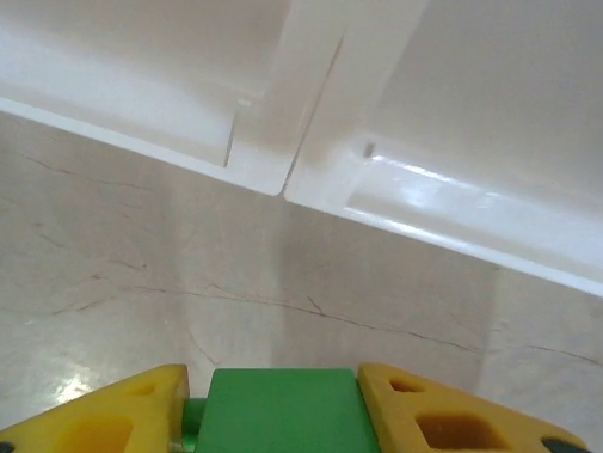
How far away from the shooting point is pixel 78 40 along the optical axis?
14.1 centimetres

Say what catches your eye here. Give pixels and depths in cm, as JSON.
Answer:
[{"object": "containers", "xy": [309, 96], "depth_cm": 9.3}, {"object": "green lego", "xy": [284, 436], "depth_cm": 7.6}]

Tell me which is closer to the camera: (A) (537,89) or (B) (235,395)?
(B) (235,395)

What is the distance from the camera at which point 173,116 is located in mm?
108

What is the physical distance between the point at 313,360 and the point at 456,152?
3.28 inches

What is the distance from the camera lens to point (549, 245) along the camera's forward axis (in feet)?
0.400

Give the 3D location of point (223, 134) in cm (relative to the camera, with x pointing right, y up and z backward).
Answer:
(-1.9, 2.2, -11.0)

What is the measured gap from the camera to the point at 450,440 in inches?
2.93

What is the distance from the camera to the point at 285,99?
0.314 feet

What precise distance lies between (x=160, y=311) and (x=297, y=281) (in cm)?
4.7

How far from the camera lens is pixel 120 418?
69 mm

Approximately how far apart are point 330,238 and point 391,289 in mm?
27

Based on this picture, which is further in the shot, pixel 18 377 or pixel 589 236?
pixel 18 377

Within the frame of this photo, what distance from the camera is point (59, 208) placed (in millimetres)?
148

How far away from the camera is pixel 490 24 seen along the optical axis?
0.150 metres

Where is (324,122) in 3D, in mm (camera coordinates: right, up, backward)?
(5, 22, -98)

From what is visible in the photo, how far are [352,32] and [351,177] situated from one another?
1.50 inches

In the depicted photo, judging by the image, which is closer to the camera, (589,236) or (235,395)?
(235,395)
